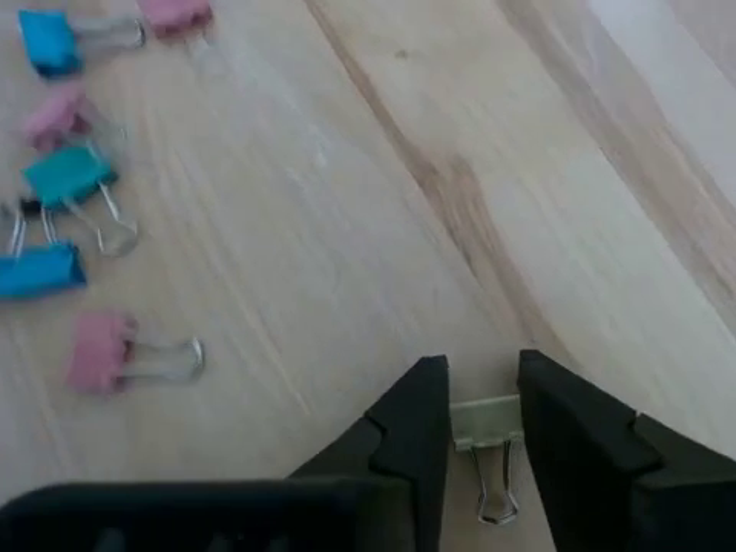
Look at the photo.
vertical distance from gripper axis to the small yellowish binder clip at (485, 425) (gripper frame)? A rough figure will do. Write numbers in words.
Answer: Down: seven millimetres.
